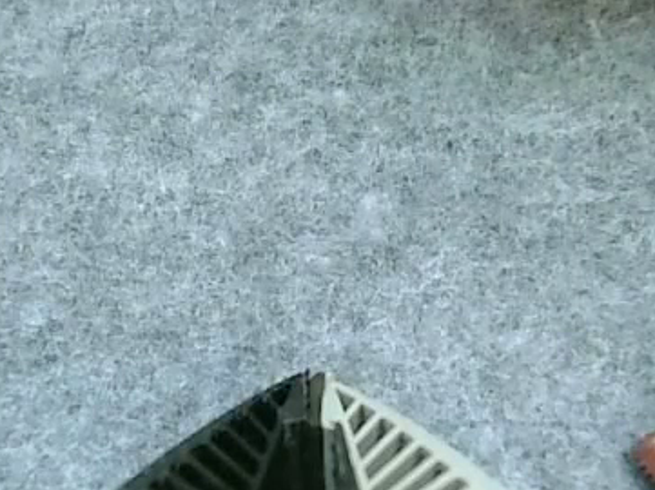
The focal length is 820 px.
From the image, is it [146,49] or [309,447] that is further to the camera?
[146,49]

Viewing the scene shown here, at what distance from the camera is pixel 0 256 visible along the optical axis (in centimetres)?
14.1

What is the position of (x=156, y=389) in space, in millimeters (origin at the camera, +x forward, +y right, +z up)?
(136, -28, -24)

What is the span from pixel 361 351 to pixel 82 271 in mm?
49

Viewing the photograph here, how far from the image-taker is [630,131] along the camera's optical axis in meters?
0.134

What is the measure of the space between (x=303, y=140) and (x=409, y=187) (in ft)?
0.064

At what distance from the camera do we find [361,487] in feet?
0.318

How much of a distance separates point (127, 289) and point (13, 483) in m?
0.037

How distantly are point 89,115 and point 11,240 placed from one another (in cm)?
2.5

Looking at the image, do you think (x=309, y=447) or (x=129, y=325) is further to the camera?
(x=129, y=325)

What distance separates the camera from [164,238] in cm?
13.9

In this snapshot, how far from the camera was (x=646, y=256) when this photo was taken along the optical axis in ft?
0.431

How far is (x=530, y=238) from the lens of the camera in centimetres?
13.3

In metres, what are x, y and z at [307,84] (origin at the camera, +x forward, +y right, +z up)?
(0.140, -0.003, 0.027)

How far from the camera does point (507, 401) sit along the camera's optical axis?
0.130 metres

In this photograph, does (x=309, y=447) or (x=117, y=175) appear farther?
(x=117, y=175)

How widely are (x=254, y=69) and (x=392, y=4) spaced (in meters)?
0.026

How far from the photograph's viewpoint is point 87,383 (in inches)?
5.39

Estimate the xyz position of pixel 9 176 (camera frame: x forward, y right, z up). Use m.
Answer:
(0.143, -0.055, 0.012)

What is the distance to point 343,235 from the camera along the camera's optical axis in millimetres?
136

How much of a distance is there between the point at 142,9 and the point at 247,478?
0.086 metres
